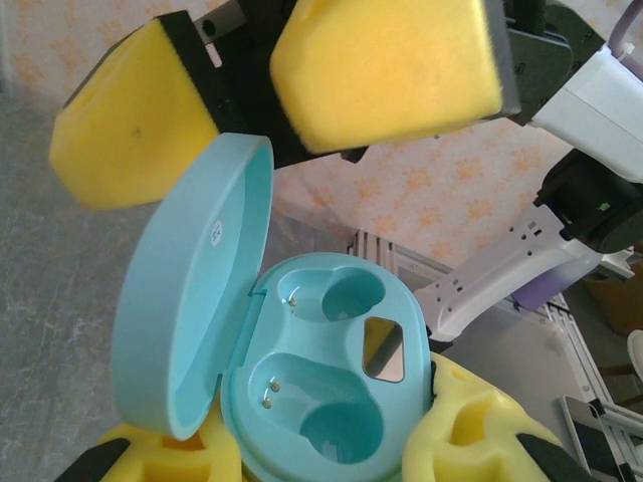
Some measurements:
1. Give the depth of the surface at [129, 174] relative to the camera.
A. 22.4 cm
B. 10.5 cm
B.
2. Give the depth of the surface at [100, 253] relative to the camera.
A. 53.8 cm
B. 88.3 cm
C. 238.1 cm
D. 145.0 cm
A.
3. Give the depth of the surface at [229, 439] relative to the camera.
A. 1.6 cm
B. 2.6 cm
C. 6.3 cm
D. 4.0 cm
C.
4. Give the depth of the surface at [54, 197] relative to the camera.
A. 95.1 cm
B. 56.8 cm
B.
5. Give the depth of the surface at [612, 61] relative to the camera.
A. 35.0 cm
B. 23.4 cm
B.
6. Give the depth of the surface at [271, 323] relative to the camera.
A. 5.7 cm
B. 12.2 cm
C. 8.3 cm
C.
